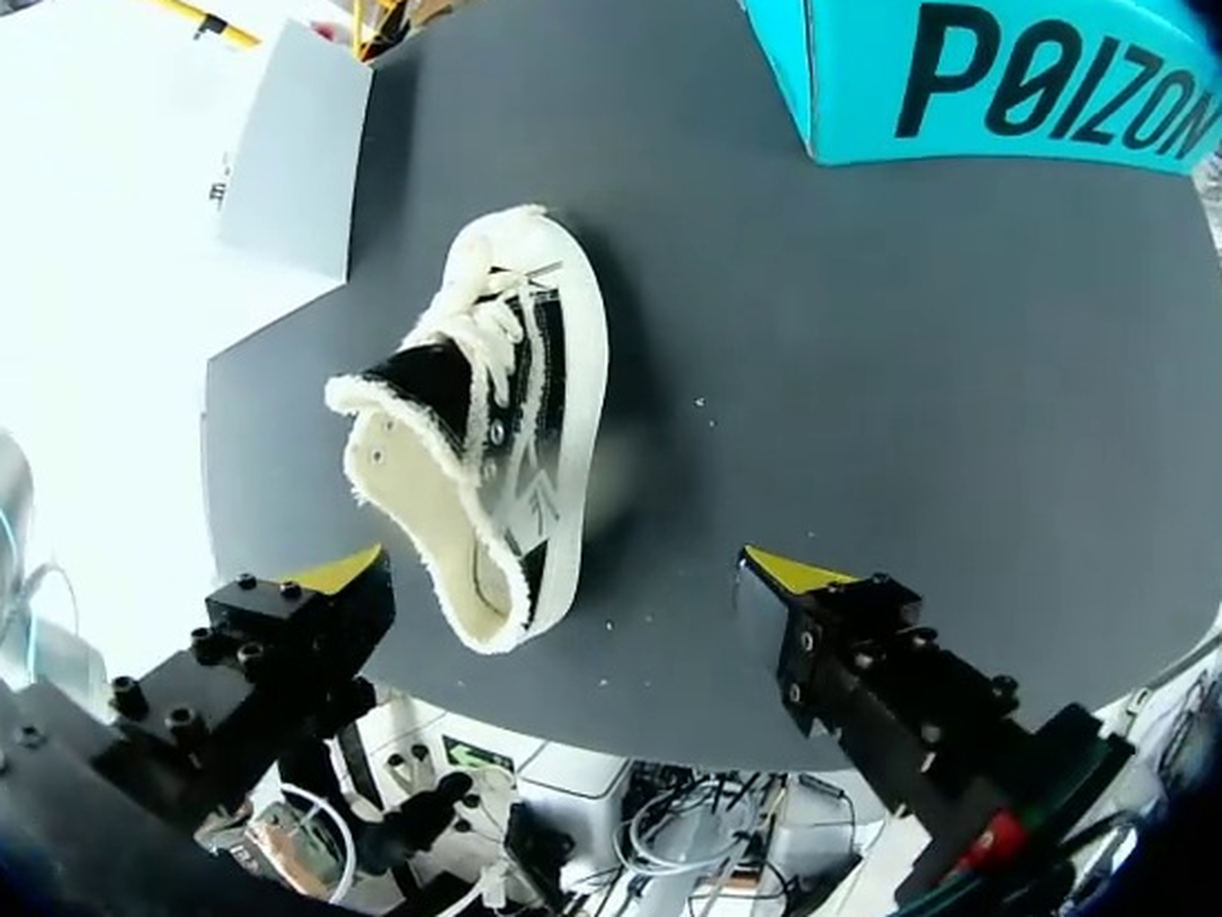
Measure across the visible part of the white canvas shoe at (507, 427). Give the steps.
True span: about 15.2 cm
Opposite edges: (386, 515), (608, 355)
Span in pixels = sqrt((608 - 386)^2 + (515 - 355)^2) = 274 px
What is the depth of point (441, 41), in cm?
37.8
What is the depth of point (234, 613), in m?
0.062
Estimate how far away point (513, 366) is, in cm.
22.5
